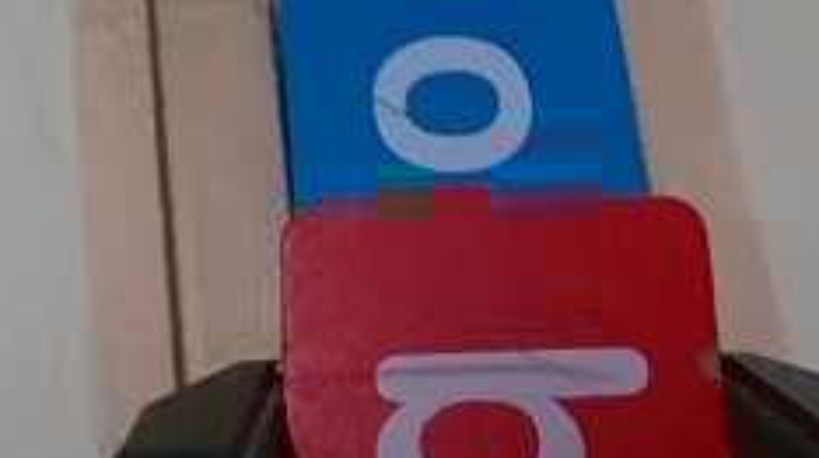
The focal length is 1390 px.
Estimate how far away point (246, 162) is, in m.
0.123
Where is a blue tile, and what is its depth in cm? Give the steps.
Location: (435, 64)
Edges: (283, 86), (626, 66)
Apparent size = √((626 − 283)² + (86 − 66)²) = 344 px
Physical size ≈ 2.8 cm
Distance = focal length × physical size ÷ apparent size = 1390 × 2.8 ÷ 344 = 11.3 cm
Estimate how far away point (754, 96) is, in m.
0.132
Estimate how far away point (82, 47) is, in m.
0.128
